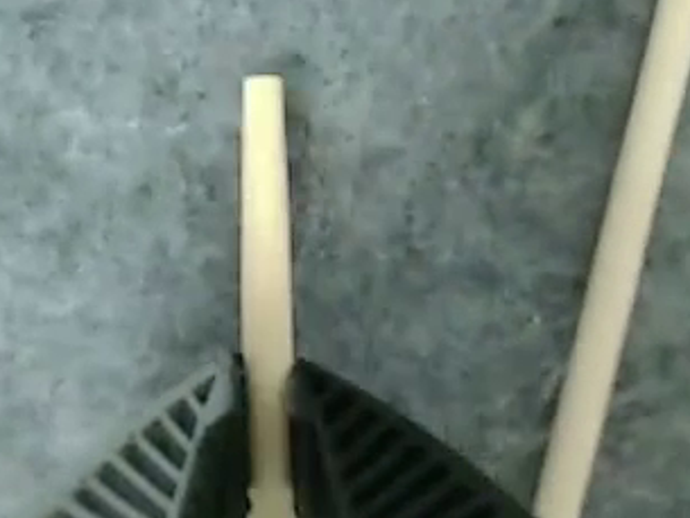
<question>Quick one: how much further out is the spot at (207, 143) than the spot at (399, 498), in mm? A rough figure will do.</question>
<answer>about 22 mm</answer>
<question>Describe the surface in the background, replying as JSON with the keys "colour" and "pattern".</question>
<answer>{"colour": "grey", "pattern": "mottled"}</answer>
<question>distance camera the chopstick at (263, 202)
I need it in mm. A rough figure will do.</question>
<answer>about 124 mm</answer>
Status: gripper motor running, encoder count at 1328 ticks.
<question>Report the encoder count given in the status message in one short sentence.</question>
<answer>The encoder count is 1328 ticks.</answer>
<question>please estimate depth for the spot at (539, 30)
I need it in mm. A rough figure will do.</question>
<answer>about 130 mm</answer>
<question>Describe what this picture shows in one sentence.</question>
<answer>A gripper with dark, ribbed fingers holds a pale, slender stick over a mottled grey surface, with another pale stick lying to the right.</answer>
